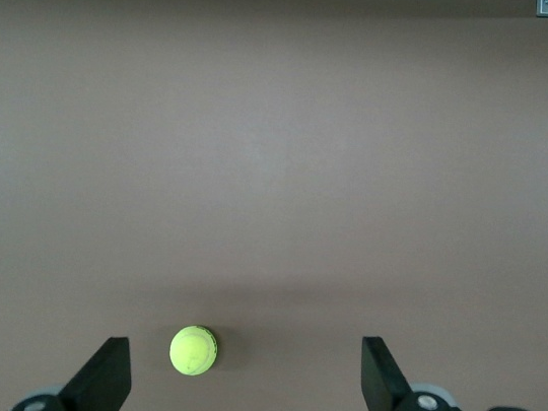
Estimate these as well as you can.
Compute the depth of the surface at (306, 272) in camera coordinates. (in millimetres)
598 millimetres.
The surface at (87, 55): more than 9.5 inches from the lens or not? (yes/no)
Yes.
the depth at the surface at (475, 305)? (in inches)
23.6 inches.
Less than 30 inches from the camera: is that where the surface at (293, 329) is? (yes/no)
Yes.
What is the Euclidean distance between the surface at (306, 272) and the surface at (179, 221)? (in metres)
0.208 metres.
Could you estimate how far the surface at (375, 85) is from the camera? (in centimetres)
59.8 centimetres.
